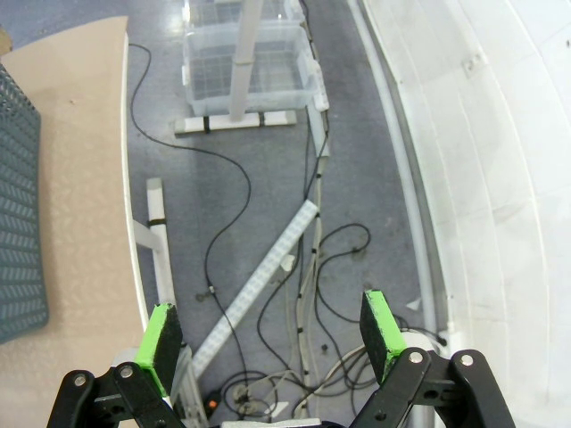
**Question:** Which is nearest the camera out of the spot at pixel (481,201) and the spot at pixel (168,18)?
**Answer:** spot at pixel (481,201)

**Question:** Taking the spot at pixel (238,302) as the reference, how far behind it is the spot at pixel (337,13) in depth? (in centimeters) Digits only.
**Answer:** 32.1

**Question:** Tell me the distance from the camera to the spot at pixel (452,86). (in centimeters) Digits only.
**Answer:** 103.0

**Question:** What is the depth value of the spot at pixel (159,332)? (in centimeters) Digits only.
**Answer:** 11.0

